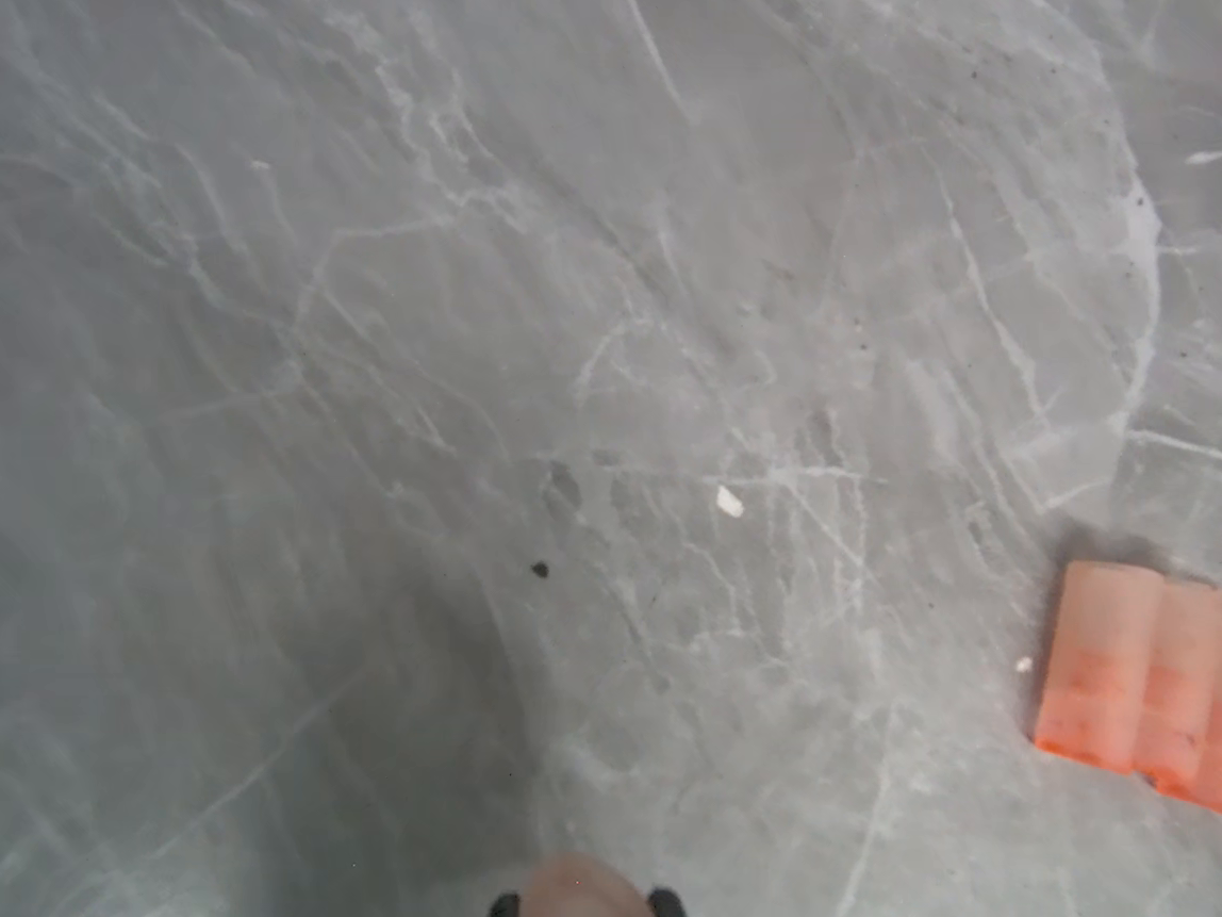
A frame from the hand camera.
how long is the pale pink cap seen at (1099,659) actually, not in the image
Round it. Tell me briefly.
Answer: Approximately 4 centimeters.
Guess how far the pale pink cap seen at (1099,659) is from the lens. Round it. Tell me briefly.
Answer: Roughly 13 centimeters.
